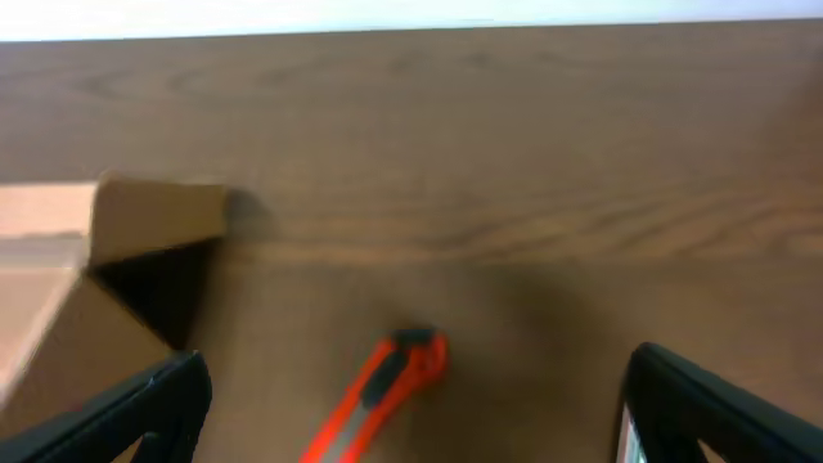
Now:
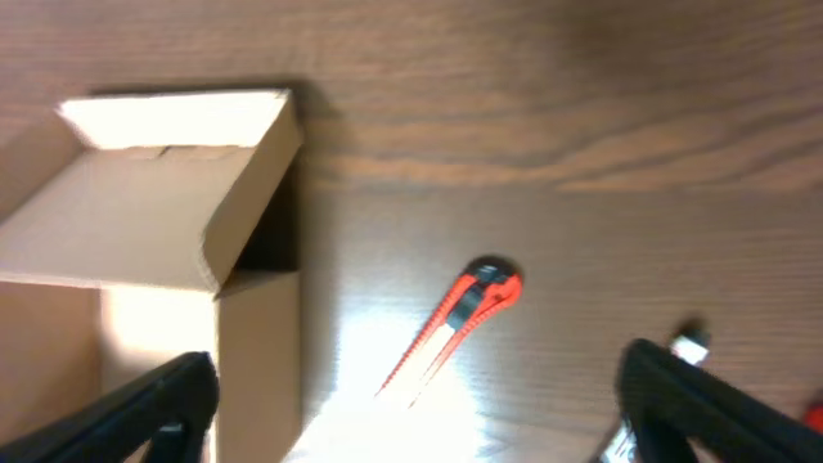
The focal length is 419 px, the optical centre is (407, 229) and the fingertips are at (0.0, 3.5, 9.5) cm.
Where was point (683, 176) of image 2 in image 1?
[574, 250]
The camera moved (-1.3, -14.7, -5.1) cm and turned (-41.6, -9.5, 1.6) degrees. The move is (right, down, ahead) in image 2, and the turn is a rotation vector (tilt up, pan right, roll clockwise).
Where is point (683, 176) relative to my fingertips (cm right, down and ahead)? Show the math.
Same point in image 1: (574, 250)
Lens distortion: small
Without the rotation = (574, 250) rotated by (41.6, 9.5, -1.6) degrees = (727, -135)
Disparity in y = -135 - 176 = -311 px
Pixels from centre = -135 - 229 = -364 px
Depth = (focal length * move down - pixels from centre * move ahead) / disparity = (419 * (-14.7) - (-364) * (-5.1)) / (-311) = (-6159.3 - 1856.4) / (-311) = -8015.7 / (-311) = 25.8 cm
Right of the camera ≈ 17.2 cm
Down from the camera ≈ -3.3 cm
From the fingertips = (right, down, depth) - fingertips = (17.2, -3.3, 25.8) - (0.0, 3.5, 9.5) = (17.2, -6.8, 16.3) cm
Would closing now pinch that exact spot? no
